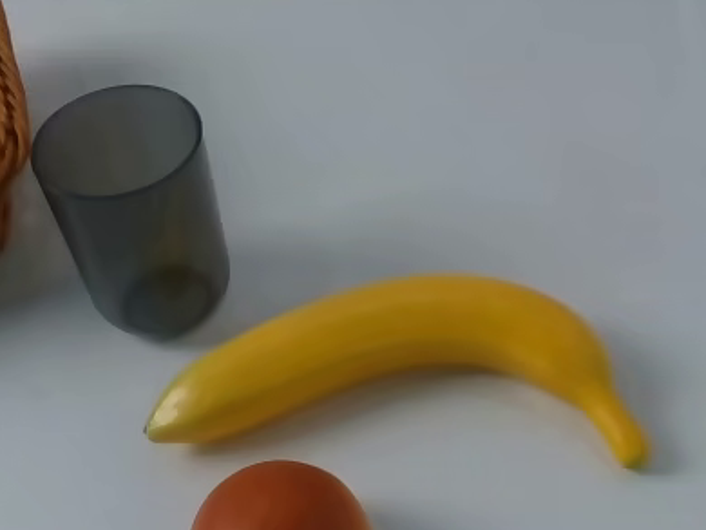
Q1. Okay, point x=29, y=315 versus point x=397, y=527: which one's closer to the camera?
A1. Point x=397, y=527.

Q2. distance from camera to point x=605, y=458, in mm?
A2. 438mm.

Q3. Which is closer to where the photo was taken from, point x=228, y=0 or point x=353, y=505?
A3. Point x=353, y=505.

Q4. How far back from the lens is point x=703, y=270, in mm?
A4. 501mm.

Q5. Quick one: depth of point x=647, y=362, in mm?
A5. 469mm.

